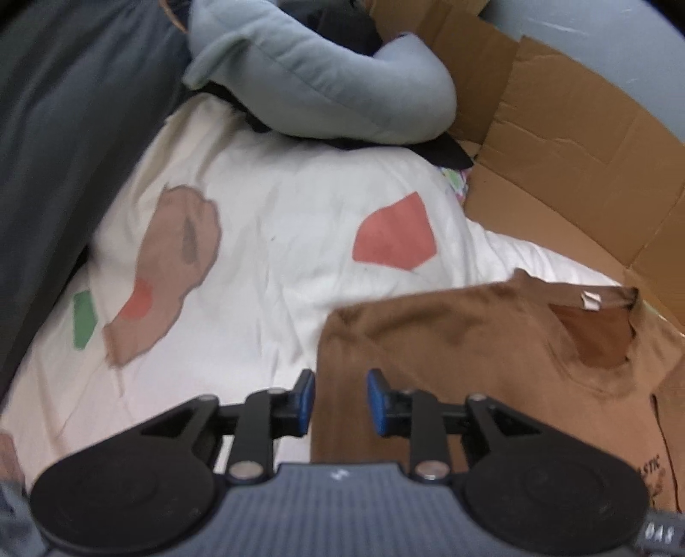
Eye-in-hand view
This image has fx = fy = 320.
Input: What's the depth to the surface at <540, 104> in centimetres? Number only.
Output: 28.4
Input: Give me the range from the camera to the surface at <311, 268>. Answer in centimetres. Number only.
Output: 21.0
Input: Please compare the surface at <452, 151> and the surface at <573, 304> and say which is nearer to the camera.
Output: surface at <573, 304>
